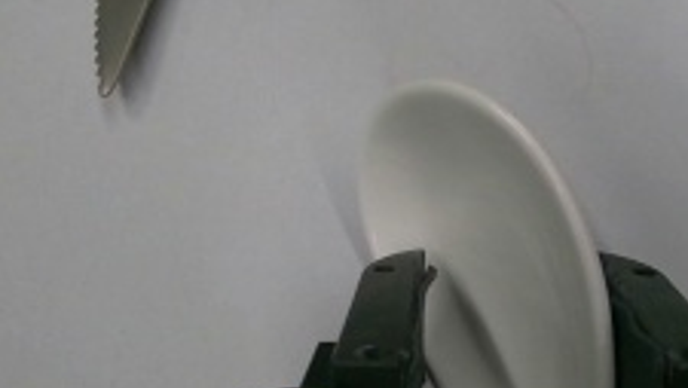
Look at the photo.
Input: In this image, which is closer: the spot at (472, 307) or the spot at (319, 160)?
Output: The spot at (472, 307)
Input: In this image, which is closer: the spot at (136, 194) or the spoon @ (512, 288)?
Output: The spoon @ (512, 288)
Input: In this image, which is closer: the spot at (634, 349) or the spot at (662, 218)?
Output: The spot at (634, 349)
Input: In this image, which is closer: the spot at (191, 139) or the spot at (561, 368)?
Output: The spot at (561, 368)
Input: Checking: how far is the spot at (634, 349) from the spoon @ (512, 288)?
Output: About 0.8 in
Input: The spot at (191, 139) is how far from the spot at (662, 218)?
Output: About 3.4 in
